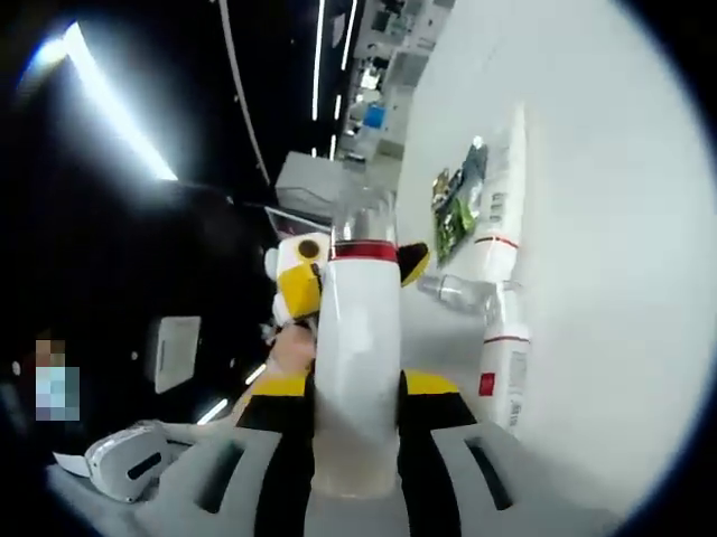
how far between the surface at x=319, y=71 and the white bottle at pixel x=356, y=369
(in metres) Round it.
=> About 5.31 m, straight-line.
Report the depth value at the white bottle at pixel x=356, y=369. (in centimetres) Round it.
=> Around 9 cm.
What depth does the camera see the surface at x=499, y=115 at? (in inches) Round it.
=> Looks like 8 in.
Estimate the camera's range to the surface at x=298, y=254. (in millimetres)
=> About 235 mm.
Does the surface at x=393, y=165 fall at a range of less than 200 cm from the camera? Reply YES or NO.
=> NO.
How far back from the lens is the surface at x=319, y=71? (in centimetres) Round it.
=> It's roughly 348 cm from the lens.
